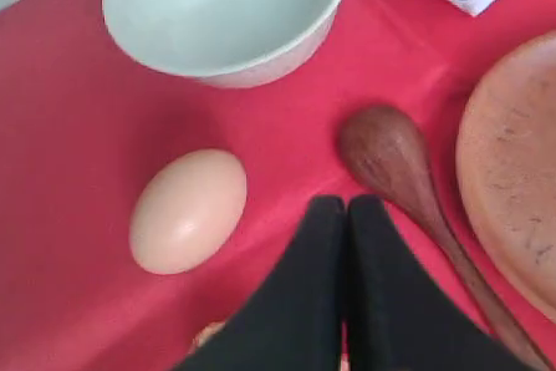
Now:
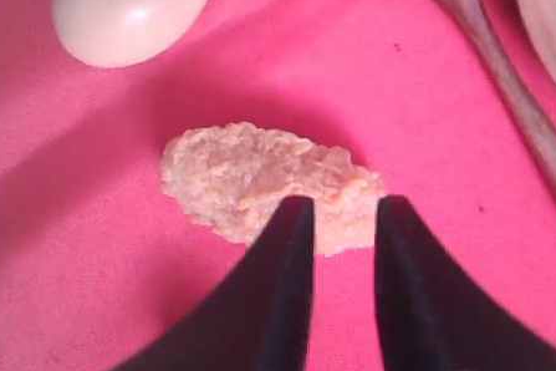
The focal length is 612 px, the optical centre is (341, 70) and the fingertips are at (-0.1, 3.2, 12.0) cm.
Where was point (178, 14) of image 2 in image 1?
[215, 228]
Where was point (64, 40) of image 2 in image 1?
[134, 253]
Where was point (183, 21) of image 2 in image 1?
[219, 235]
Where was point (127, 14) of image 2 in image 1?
[179, 229]
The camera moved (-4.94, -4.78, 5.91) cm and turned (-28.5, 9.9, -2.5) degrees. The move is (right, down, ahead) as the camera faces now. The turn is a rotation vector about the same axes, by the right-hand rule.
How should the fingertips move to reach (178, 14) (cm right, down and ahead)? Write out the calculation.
Match in image 1: (215, 228)
Lens distortion: small
Corrected for the turn = (215, 228) rotated by (28.5, -9.9, 2.5) degrees = (97, -92)
Disparity in y = -92 − 14 = -106 px
Pixels from centre = -92 − 70 = -162 px
Depth = (focal length × move down − pixels from centre × move ahead) / disparity = (612 × (-4.78) − (-162) × 5.91) / (-106) = (-2925.36 − (-957.42)) / (-106) = -1967.94 / (-106) = 18.6 cm
Right of the camera = (x − centre x) × depth / focal length = (178 − 341) × 18.6 / 612 = -5.0 cm
Down from the camera = (y − centre y) × depth / focal length = (14 − 70) × 18.6 / 612 = -1.7 cm
From the fingertips = (right, down, depth) − fingertips = (-5.0, -1.7, 18.6) − (-0.1, 3.2, 12.0) = (-4.9, -4.9, 6.6) cm
Between the fingers? no
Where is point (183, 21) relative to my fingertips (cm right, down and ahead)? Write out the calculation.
Match in image 1: (219, 235)
Lens distortion: small
Corrected for the turn = (219, 235) rotated by (28.5, -9.9, 2.5) degrees = (102, -84)
Disparity in y = -84 − 21 = -105 px
Pixels from centre = -84 − 70 = -154 px
Depth = (focal length × move down − pixels from centre × move ahead) / disparity = (612 × (-4.78) − (-154) × 5.91) / (-105) = (-2925.36 − (-910.14)) / (-105) = -2015.22 / (-105) = 19.2 cm
Right of the camera = (x − centre x) × depth / focal length = (183 − 341) × 19.2 / 612 = -5.0 cm
Down from the camera = (y − centre y) × depth / focal length = (21 − 70) × 19.2 / 612 = -1.5 cm
From the fingertips = (right, down, depth) − fingertips = (-5.0, -1.5, 19.2) − (-0.1, 3.2, 12.0) = (-4.9, -4.7, 7.2) cm
Between the fingers? no
